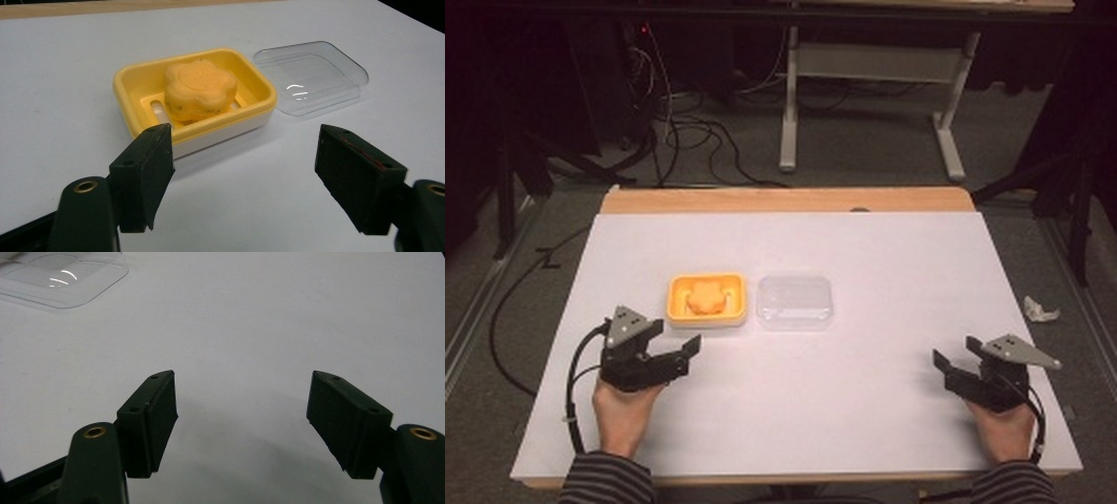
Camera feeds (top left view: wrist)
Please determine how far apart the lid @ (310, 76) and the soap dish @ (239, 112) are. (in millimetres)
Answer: They're about 157 millimetres apart.
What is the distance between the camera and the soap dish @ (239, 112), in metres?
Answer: The soap dish @ (239, 112) sits about 0.183 metres away.
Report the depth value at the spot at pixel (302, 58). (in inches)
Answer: 12.5 inches or so.
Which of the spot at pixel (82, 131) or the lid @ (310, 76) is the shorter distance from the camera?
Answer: The spot at pixel (82, 131) is nearer the lens.
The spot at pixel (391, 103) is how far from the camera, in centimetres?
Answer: It's about 28.0 centimetres away.
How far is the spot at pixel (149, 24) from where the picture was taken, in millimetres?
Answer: The depth is 320 millimetres.
